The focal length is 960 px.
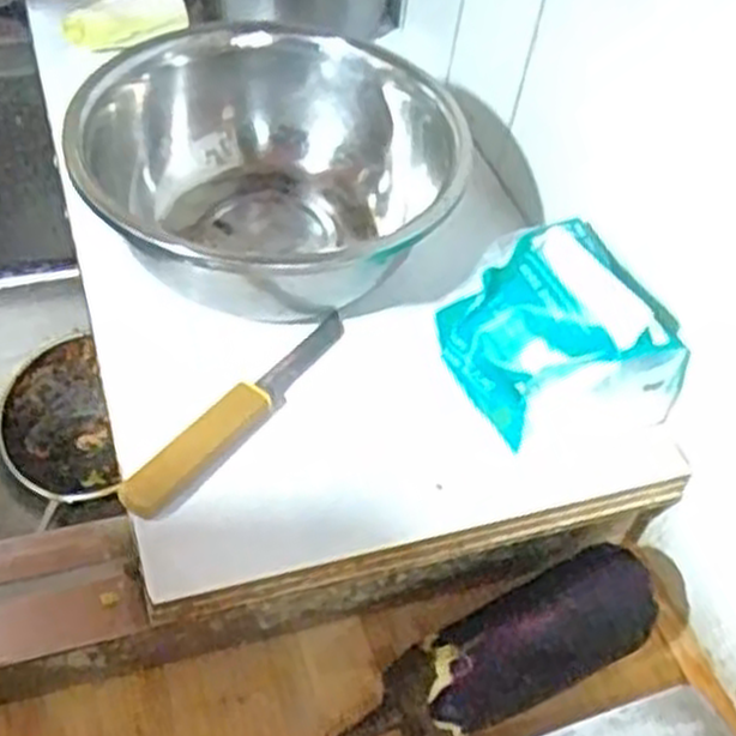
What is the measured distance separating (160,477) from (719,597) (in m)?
0.317

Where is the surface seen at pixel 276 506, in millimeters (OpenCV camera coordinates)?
(-47, 72, 496)

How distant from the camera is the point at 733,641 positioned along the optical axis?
0.534m

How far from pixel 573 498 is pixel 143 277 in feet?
1.102

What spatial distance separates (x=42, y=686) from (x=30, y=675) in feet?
0.086

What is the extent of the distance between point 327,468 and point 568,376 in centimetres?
13.8

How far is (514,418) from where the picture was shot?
517mm

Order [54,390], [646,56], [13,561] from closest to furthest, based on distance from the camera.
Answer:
[13,561] → [646,56] → [54,390]

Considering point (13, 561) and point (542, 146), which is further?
point (542, 146)

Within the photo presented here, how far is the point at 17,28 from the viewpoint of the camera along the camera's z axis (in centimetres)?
79.5

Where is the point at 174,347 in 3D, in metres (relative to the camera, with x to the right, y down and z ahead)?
(-0.144, -0.016, 0.708)

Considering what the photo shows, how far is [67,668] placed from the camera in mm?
479

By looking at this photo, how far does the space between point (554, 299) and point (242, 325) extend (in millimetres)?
274

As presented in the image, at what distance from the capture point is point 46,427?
2.718 ft

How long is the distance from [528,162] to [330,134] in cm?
13.6

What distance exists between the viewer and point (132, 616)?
1.569 ft

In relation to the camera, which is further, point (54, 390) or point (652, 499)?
point (54, 390)

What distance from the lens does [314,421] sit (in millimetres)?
532

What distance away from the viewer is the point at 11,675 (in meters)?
0.468

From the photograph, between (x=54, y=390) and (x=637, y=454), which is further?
(x=54, y=390)

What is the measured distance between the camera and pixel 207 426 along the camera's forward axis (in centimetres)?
50.9

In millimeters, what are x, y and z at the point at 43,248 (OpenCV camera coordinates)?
(-312, -115, 910)

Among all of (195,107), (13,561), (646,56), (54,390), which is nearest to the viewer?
(13,561)
